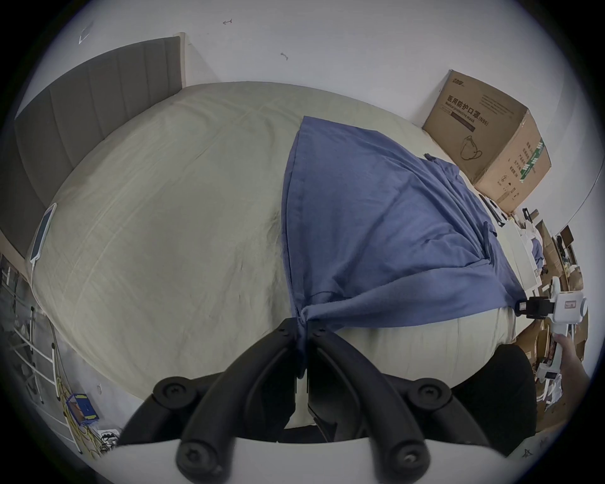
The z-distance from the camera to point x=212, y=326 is 134 mm.
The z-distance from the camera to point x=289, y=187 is 235 mm.
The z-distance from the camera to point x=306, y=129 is 344 mm.
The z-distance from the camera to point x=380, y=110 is 725 mm.
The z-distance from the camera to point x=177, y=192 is 203 mm.
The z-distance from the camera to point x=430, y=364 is 145 mm.
